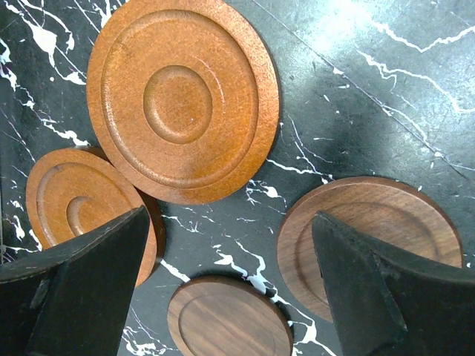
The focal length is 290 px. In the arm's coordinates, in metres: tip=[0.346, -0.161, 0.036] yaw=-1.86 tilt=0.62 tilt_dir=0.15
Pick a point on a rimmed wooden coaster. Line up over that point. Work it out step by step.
Rimmed wooden coaster: at (387, 209)
Going straight down, the gripper lands at: (240, 201)
Gap right in the image: about 0.076 m
Gap up in the image: about 0.008 m (measured in the arm's xy plane; from this camera angle, the point appears below the landing spot)
Image right, in the arm's axes = (cos(yaw), sin(yaw)) = (cos(-1.86), sin(-1.86)) = (-0.285, -0.958)
Image up, in the arm's axes = (-sin(yaw), cos(yaw)) = (0.958, -0.285)
Move = gap right * image right + gap up * image up = 0.076 * (-0.285, -0.958) + 0.008 * (0.958, -0.285) = (-0.014, -0.075) m
Goal = tip + move = (0.346, -0.161) + (-0.014, -0.075) = (0.332, -0.236) m
Length of the move = sqrt((-0.014)^2 + (-0.075)^2) = 0.076 m
Lined up before the move (within 0.02 m)? 0.076 >= 0.02, so no
